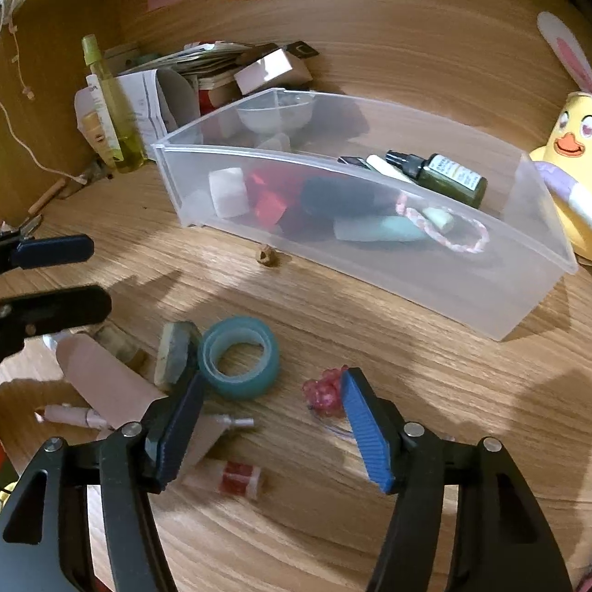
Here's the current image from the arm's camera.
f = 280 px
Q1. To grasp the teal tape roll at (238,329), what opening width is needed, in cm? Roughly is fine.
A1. ~4 centimetres

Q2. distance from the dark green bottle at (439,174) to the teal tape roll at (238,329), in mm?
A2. ~192 millimetres

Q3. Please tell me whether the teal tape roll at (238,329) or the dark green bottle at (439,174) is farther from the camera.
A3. the dark green bottle

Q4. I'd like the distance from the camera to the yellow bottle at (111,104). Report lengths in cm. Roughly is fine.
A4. ~25 centimetres

